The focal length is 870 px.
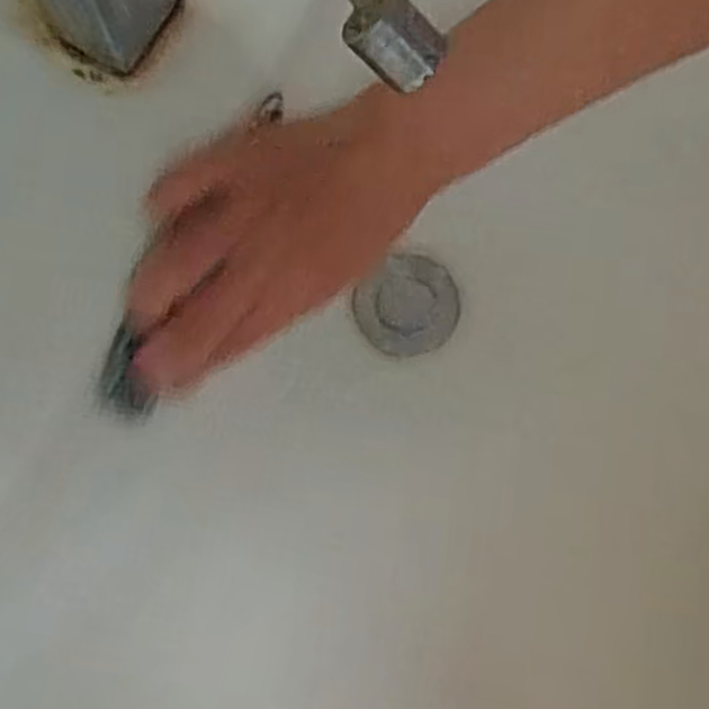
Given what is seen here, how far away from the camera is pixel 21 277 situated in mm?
381

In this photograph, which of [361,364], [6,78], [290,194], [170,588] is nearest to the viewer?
[290,194]

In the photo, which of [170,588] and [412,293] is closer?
[170,588]

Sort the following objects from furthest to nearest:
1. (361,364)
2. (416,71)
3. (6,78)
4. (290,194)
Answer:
(361,364), (6,78), (290,194), (416,71)

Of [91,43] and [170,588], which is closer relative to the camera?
[91,43]

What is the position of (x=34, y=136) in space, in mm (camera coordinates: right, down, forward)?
(-136, -93, 364)

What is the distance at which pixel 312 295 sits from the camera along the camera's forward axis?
0.333 metres

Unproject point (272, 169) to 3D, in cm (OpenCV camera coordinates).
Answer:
(-3.0, -6.8, 31.7)

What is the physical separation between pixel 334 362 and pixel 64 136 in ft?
0.634

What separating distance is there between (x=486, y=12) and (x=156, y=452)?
0.256 meters

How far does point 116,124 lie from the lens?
14.57 inches

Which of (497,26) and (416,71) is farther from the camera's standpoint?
(497,26)

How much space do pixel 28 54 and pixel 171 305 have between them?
129mm

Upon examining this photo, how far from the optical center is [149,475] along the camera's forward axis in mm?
428

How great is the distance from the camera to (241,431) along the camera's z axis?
46.0cm

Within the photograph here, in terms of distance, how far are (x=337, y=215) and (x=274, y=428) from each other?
0.170 m

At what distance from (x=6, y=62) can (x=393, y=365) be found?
0.844 ft

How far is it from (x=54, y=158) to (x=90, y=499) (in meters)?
0.157

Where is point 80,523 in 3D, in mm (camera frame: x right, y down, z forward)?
(-125, 77, 400)

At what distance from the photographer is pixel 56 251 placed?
1.261 ft

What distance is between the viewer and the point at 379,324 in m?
0.501

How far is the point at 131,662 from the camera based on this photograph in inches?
14.74

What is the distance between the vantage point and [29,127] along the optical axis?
14.24 inches
